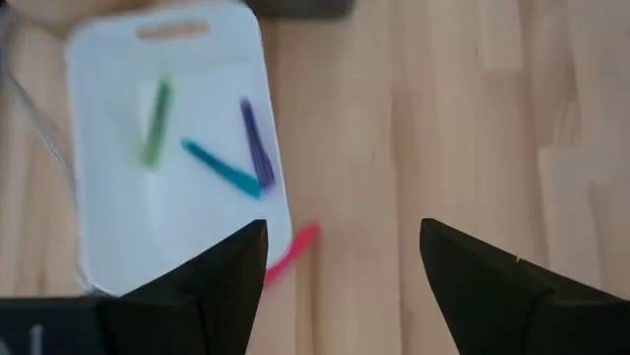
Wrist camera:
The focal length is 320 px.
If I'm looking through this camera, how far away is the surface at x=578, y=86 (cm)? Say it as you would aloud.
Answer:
thirty-two centimetres
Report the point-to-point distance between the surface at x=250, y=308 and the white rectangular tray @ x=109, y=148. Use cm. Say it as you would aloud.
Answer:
twenty-three centimetres
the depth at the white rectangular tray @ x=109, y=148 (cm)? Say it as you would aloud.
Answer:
twenty-five centimetres
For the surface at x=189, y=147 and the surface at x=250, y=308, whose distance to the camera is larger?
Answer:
the surface at x=189, y=147
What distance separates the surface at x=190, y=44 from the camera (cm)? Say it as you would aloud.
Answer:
twenty-seven centimetres
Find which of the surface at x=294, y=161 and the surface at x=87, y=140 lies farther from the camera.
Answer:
the surface at x=294, y=161
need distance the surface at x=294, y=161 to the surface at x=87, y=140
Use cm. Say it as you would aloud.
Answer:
sixteen centimetres
